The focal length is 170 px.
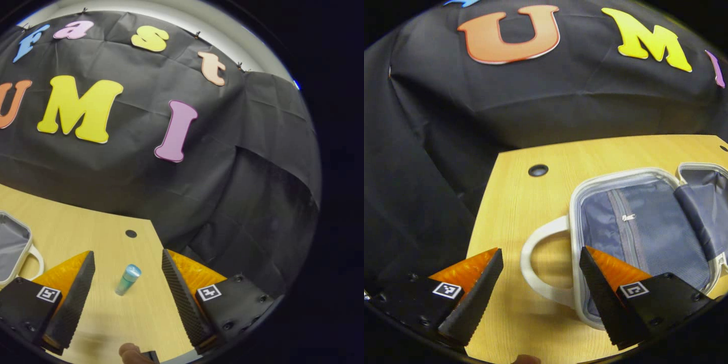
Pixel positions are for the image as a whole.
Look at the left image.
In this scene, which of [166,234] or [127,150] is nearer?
[127,150]

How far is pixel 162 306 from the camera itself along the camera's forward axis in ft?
1.28

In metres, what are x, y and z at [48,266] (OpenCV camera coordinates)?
(-0.371, 0.286, 0.306)

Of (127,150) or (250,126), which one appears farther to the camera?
(250,126)

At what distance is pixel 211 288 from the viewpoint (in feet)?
0.25

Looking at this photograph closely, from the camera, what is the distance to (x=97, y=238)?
1.814 feet

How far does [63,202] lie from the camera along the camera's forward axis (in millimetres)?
635

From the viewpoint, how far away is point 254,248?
79.1cm

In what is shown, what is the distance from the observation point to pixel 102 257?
47.7 cm

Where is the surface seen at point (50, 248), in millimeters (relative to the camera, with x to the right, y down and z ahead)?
(-416, 251, 374)

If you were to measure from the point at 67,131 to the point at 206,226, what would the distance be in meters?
0.97

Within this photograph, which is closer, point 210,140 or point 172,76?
point 172,76

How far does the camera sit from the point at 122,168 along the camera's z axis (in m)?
0.68

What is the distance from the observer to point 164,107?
2.213 ft

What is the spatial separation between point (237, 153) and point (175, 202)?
0.50 metres

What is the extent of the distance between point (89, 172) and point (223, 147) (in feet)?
2.35

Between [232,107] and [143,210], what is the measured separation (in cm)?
85.0
